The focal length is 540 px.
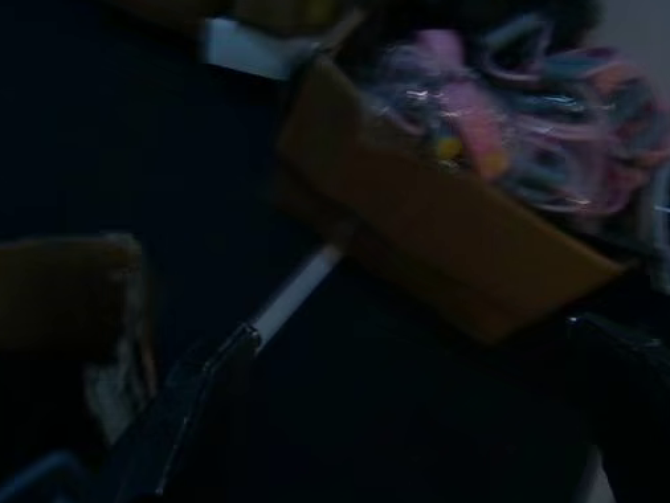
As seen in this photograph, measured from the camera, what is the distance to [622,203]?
740 mm

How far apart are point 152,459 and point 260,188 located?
85.6 centimetres

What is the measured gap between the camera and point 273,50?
93.0 cm

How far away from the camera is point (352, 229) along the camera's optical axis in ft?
2.732

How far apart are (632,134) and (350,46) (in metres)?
0.423

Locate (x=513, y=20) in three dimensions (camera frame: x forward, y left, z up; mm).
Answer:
(783, -263, 341)

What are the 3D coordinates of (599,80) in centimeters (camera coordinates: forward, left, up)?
(72.2, -36.2, 23.5)

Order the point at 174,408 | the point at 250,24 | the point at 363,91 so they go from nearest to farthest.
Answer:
the point at 174,408 → the point at 363,91 → the point at 250,24

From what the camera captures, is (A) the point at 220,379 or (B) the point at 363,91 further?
(B) the point at 363,91

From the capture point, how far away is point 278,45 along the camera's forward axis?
3.027 feet

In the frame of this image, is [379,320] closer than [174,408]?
No

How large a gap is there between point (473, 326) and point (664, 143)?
398mm

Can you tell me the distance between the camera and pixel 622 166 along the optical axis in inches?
29.24

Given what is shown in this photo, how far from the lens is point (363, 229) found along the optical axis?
2.691ft

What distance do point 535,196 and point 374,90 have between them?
0.249m

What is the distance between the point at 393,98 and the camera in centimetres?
65.7

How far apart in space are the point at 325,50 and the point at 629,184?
0.465 metres

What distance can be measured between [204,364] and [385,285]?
0.807 meters

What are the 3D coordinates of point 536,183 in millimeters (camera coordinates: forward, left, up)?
(692, -263, 89)

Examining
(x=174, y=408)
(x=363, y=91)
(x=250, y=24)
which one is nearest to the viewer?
(x=174, y=408)

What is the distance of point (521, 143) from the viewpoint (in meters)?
0.711

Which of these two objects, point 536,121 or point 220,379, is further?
point 536,121

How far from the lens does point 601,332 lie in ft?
0.318
